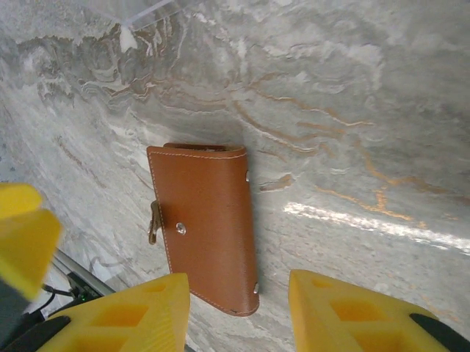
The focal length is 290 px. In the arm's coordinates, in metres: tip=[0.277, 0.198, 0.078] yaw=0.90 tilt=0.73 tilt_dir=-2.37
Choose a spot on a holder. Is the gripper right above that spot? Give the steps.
Holder: pixel (206, 228)
Where the gripper would land: (328, 212)
Offset right in the image ≈ -0.065 m
Offset up in the image ≈ -0.024 m
Image right, in the arm's axes = (cos(yaw), sin(yaw)) = (cos(0.90), sin(0.90)) = (0.622, 0.783)
Image up, in the arm's axes = (-sin(yaw), cos(yaw)) = (-0.783, 0.622)
Move = offset right × image right + offset up × image up = -0.065 × (0.622, 0.783) + (-0.024) × (-0.783, 0.622) = (-0.022, -0.066) m
Target = tip + move = (0.277, 0.198) + (-0.022, -0.066) = (0.255, 0.132) m
Distance to move = √((-0.022)² + (-0.066)²) = 0.070 m
Lined up (within 0.02 m)? 0.070 ≥ 0.02, so no
